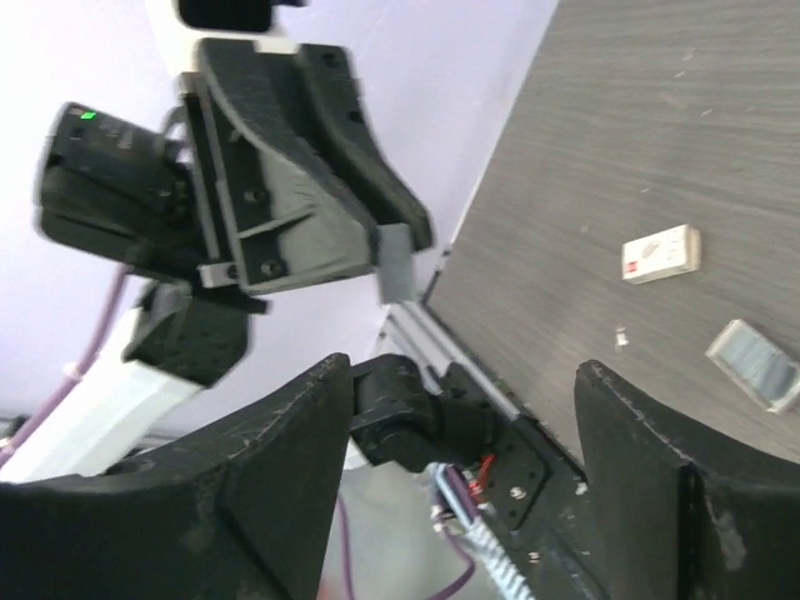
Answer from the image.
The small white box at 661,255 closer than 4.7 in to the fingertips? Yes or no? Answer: no
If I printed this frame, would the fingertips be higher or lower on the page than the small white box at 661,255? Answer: lower
